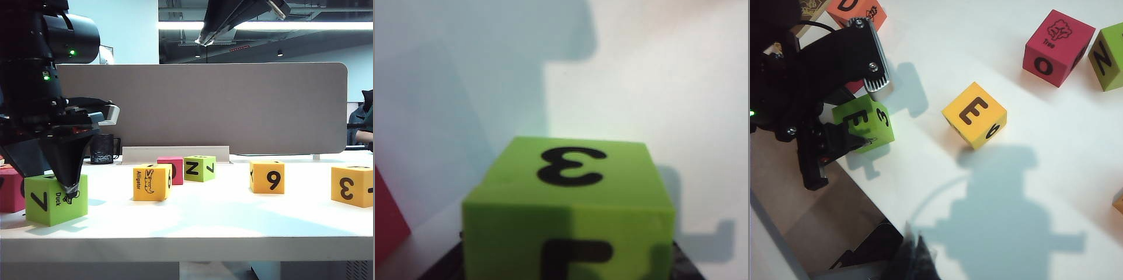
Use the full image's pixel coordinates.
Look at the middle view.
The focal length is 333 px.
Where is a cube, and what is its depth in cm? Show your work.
Position in the image: (569, 229)
Endpoints: (462, 212), (674, 212)
Size in pixels = 674 − 462 = 212 px
True size ≈ 4.9 cm
Depth = focal length × true size ÷ size in pixels = 333 × 4.9 ÷ 212 = 7.7 cm
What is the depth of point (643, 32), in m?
0.12
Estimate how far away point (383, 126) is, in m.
0.12
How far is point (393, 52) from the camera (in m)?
0.12
